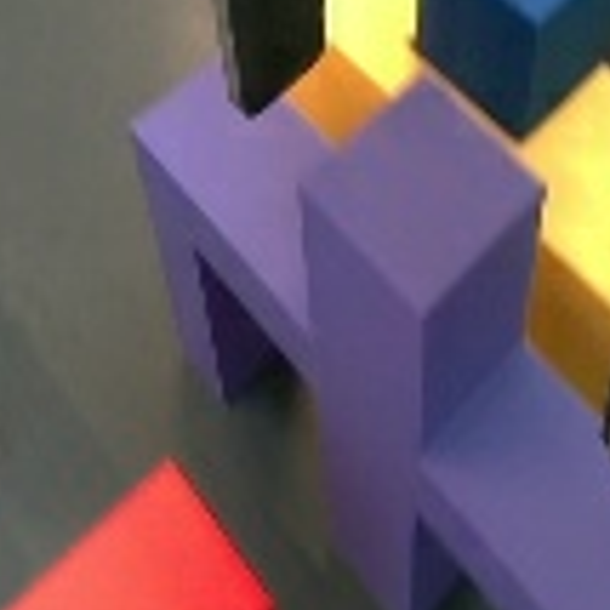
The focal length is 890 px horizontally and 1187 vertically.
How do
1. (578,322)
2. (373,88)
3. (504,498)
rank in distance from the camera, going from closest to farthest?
(504,498), (578,322), (373,88)

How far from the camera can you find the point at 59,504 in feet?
0.793

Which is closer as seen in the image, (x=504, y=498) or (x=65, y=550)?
(x=504, y=498)

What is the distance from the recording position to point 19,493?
24.4 cm

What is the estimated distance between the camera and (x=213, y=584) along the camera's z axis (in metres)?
0.155

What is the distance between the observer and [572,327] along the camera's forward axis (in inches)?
8.18

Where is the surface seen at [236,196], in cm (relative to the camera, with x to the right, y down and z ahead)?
(-1.4, -1.7, 19.7)

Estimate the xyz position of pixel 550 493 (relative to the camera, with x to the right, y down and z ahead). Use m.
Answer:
(0.045, 0.026, 0.158)

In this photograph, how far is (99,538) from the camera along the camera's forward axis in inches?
6.32

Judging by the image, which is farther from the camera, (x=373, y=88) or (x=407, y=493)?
(x=373, y=88)

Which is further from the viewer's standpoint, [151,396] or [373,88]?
[151,396]

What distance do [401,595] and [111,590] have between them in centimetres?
7.6

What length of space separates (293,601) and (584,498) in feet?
0.297

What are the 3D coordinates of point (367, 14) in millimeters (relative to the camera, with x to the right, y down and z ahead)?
(17, -58, 243)

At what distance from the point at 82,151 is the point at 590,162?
0.552 feet

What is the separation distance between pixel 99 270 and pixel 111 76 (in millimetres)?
66

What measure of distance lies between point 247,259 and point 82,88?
153mm

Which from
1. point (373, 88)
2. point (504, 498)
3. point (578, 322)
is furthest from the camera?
point (373, 88)

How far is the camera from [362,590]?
0.732ft

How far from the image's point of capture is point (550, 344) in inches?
8.56

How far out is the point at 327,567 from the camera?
0.744 feet

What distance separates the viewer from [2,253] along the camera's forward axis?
0.285 meters

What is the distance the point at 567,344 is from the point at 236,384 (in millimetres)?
91
